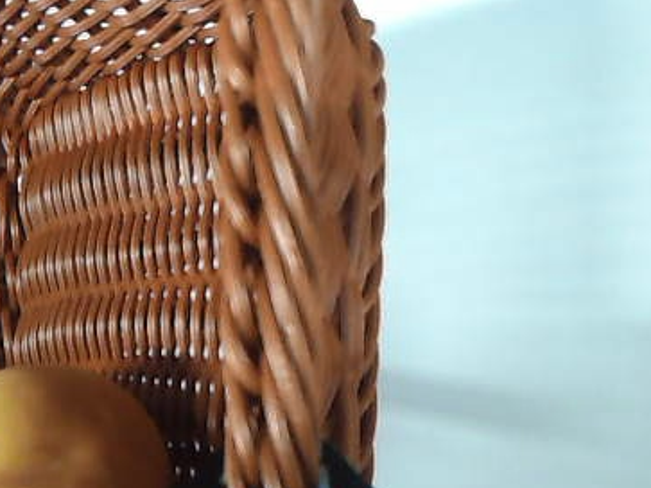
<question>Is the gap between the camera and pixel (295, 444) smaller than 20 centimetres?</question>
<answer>Yep.</answer>
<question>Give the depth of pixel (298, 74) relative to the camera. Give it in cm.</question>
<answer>Approx. 11.4 centimetres.</answer>
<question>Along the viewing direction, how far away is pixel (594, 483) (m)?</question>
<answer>Approx. 0.251 metres.</answer>
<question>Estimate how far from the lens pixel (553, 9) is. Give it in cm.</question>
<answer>Approx. 31.5 centimetres.</answer>
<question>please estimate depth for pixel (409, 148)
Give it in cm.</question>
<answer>Approx. 32.6 centimetres.</answer>
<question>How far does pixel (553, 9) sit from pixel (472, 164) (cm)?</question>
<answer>Approx. 6.4 centimetres.</answer>
